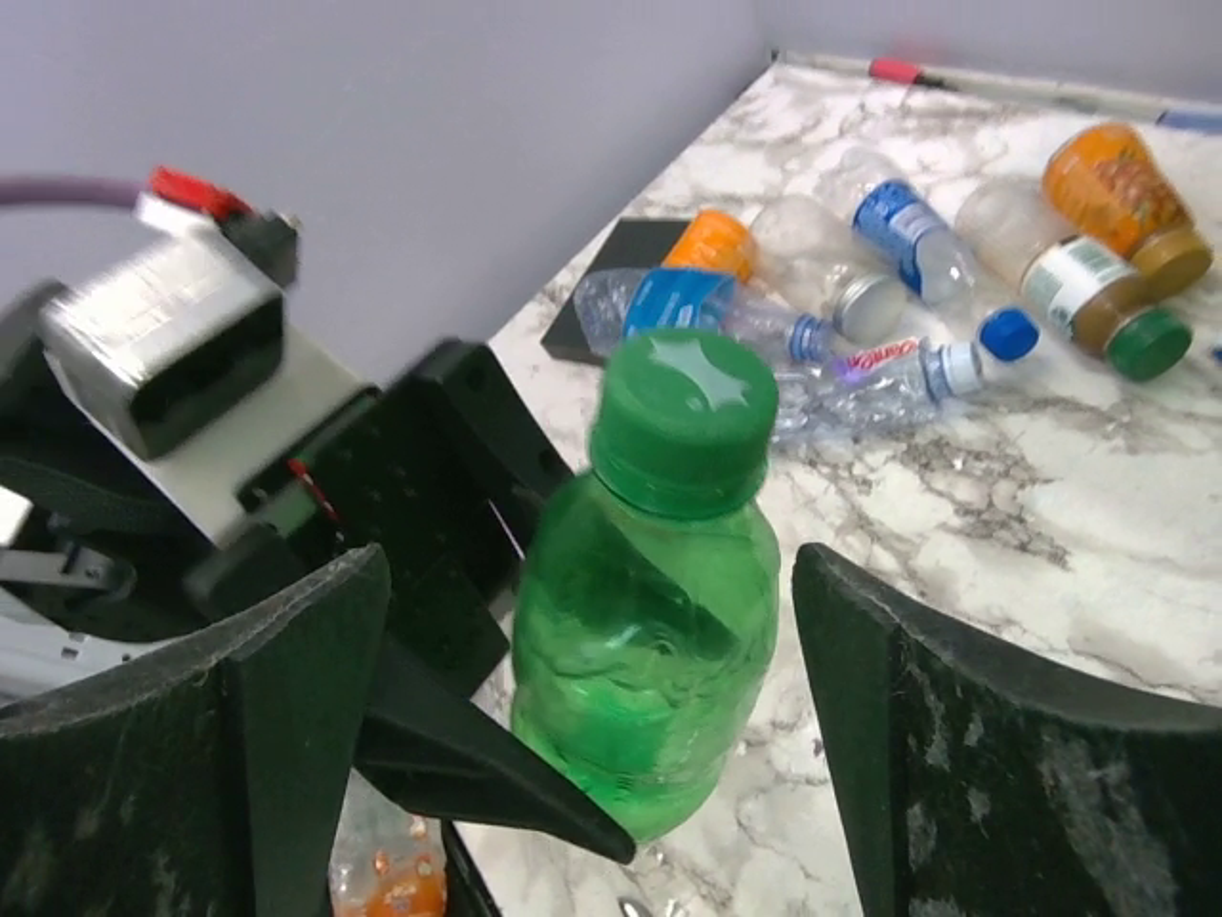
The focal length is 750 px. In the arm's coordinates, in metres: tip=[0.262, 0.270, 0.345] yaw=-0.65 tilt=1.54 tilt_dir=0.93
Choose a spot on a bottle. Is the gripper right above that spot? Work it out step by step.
Bottle: at (652, 574)
Where the gripper would land: (587, 562)
Error right in the picture ~ 0.015 m
Error up in the picture ~ -0.006 m
Picture right, in the arm's axes = (cos(yaw), sin(yaw)) = (cos(-0.65), sin(-0.65)) = (0.796, -0.605)
Picture up, in the arm's axes = (-sin(yaw), cos(yaw)) = (0.605, 0.796)
Move = error right * picture right + error up * picture up = 0.015 * (0.796, -0.605) + (-0.006) * (0.605, 0.796) = (0.008, -0.014) m
New position = tip + move = (0.262, 0.270) + (0.008, -0.014) = (0.270, 0.256) m
Length of the move = sqrt(0.008**2 + (-0.014)**2) = 0.016 m
Lined up (within 0.02 m)? 0.016 < 0.02, so yes
